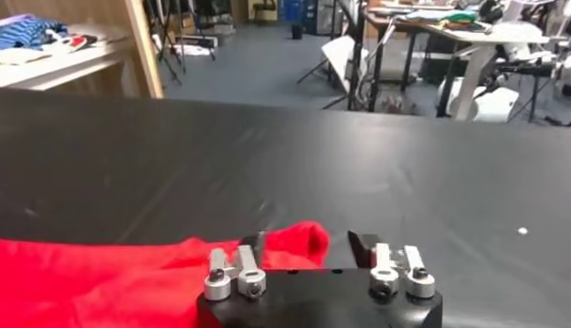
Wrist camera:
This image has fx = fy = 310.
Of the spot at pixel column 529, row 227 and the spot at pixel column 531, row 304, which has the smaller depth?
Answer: In the comparison between the spot at pixel column 529, row 227 and the spot at pixel column 531, row 304, the closer to the camera is the spot at pixel column 531, row 304.
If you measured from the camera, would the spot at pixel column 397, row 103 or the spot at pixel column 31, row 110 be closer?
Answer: Comparing the spot at pixel column 397, row 103 and the spot at pixel column 31, row 110, the smaller distance from the camera belongs to the spot at pixel column 31, row 110.
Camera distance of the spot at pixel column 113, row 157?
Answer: In this image, the depth of the spot at pixel column 113, row 157 is roughly 38.7 cm.
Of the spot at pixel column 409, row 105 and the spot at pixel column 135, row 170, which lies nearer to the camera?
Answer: Comparing the spot at pixel column 409, row 105 with the spot at pixel column 135, row 170, the nearer to the camera is the spot at pixel column 135, row 170.
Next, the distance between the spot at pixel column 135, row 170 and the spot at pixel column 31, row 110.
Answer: A straight line from the spot at pixel column 135, row 170 to the spot at pixel column 31, row 110 would be 30.1 cm long.
